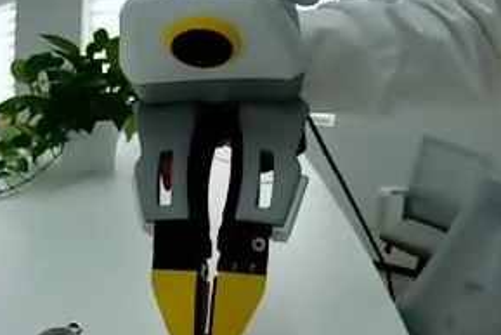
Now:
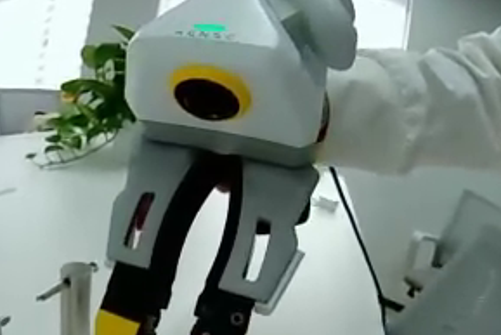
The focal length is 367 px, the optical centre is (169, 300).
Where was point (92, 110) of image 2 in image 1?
[33, 127]
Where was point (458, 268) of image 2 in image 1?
[466, 227]
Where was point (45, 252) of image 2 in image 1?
[13, 300]
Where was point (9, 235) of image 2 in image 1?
out of view
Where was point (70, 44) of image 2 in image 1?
out of view
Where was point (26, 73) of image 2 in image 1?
out of view
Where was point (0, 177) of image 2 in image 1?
out of view
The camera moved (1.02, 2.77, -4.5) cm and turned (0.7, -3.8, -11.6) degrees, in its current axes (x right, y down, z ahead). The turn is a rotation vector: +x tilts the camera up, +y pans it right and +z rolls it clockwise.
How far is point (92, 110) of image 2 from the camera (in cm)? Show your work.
Same point in image 1: (33, 127)
Lens distortion: too large to triangulate
Estimated depth ~ 78.7 cm
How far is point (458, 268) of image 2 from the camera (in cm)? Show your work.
Same point in image 1: (466, 227)
Lens distortion: too large to triangulate
Estimated depth ~ 27.5 cm
